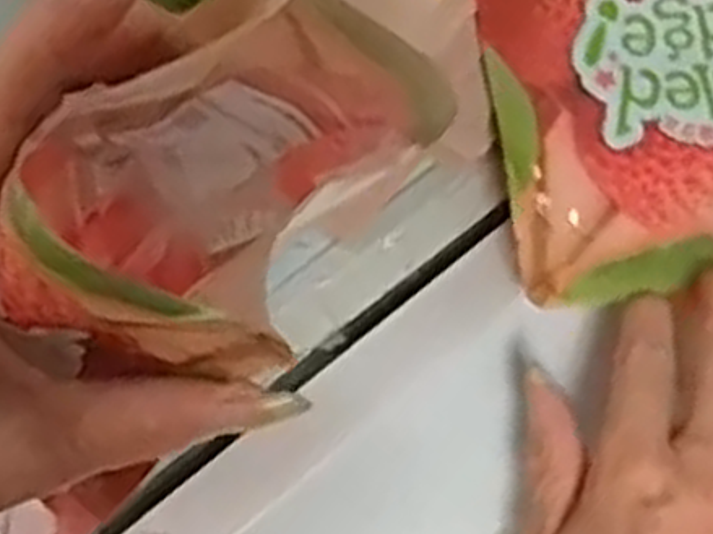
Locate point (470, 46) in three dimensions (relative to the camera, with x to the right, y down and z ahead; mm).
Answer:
(37, -70, 403)

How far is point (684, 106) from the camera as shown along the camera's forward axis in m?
0.410

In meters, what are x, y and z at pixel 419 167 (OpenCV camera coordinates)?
(0.023, -0.034, 0.438)

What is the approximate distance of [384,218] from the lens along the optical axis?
1.423ft

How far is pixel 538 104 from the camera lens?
40.2 centimetres

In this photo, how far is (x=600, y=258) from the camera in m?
0.403

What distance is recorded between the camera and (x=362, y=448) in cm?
40.9

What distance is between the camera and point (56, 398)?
0.936 feet

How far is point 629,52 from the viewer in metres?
0.412

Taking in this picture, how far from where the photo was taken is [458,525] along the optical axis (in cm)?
39.9

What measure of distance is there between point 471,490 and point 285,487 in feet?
0.202

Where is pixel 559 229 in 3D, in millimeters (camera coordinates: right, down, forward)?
(66, -12, 400)

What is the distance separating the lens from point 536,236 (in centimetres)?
39.9
